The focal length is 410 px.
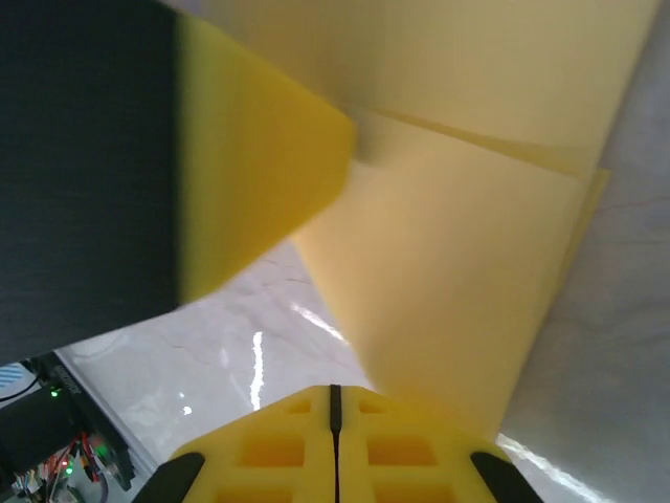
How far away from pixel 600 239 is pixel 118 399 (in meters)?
0.336

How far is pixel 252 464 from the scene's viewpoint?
0.229 ft

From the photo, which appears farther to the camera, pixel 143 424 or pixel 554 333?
pixel 143 424

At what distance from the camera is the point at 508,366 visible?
81 mm

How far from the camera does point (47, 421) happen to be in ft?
1.205

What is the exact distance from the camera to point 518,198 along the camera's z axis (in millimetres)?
68

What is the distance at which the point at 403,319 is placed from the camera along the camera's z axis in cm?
9.3

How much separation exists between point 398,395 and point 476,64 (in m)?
0.075

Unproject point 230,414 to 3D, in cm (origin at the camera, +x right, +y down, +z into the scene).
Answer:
(-4.3, 7.0, 17.9)

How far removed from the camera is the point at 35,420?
1.188 ft

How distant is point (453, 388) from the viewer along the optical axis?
0.090 m

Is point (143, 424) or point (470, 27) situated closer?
point (470, 27)

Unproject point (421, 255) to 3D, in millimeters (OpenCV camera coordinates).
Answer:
(19, 0, 85)

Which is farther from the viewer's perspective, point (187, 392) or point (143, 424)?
point (143, 424)

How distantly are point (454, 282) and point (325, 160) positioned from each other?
0.036 meters

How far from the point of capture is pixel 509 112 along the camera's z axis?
2.53 inches

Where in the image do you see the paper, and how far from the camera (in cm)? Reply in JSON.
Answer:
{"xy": [471, 262], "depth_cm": 7.9}

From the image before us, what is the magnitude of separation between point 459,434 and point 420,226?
38 millimetres
